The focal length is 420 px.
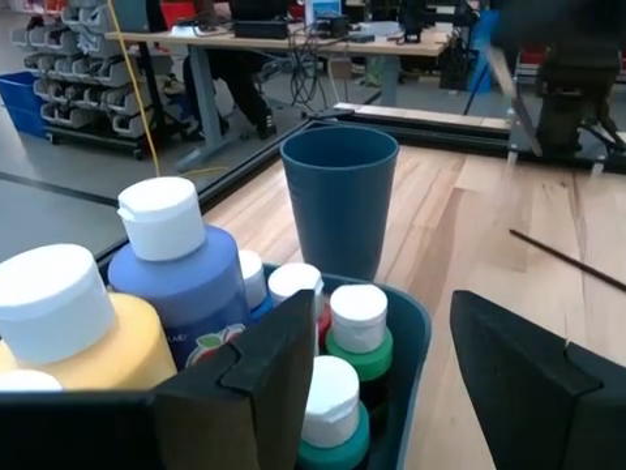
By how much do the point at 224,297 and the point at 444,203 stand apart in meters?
0.37

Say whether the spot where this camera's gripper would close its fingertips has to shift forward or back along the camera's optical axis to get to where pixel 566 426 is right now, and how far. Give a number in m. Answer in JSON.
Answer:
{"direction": "back", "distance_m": 0.052}

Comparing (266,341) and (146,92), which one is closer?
(266,341)

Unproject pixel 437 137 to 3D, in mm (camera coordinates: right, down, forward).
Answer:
(186, -144, 615)

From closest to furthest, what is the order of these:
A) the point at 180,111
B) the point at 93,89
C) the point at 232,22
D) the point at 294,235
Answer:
the point at 294,235 → the point at 232,22 → the point at 93,89 → the point at 180,111

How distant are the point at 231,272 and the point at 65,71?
3.18 meters

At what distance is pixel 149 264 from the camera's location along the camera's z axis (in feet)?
0.52

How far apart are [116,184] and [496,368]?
279.2cm

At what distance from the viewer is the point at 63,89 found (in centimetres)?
294.5

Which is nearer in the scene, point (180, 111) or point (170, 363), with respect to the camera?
point (170, 363)

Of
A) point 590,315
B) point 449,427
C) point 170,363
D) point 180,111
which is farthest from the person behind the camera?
point 180,111

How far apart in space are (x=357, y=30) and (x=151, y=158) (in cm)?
162.1

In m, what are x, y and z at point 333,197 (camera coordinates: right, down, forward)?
(0.014, -0.025, 0.286)

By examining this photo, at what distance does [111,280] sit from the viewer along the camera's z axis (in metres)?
0.16

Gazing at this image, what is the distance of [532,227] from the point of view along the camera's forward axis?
0.43 m

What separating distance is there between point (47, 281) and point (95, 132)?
3256 mm

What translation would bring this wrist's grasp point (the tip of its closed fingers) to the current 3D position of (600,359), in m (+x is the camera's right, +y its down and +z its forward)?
(0.027, 0.000, -0.045)

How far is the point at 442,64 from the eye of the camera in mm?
1920

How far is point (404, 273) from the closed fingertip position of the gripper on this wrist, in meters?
0.28

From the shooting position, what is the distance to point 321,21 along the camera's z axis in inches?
80.67

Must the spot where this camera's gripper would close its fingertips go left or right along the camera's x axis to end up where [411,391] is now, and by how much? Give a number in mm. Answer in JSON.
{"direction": "right", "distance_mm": 30}

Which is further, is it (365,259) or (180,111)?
(180,111)

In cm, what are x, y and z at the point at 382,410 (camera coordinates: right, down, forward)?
(3.7, 9.2, 21.7)

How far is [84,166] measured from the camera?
2854 millimetres

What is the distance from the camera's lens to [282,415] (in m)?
0.07

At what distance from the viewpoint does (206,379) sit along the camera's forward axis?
0.06 m

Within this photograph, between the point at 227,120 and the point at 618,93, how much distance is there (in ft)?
11.34
